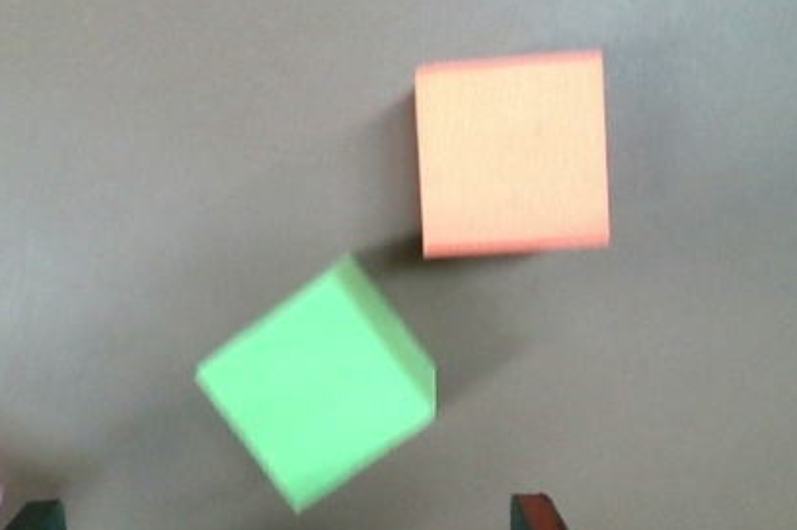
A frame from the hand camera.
A scanner reads this picture one horizontal line at a time, beginning with the bottom line. Which of the green block at (326, 384) or the orange block at (513, 127) does it reach first?
the green block
If this photo were mirrored by mistake, on which side of the orange block at (513, 127) would the green block at (326, 384) appear, right or left?
right
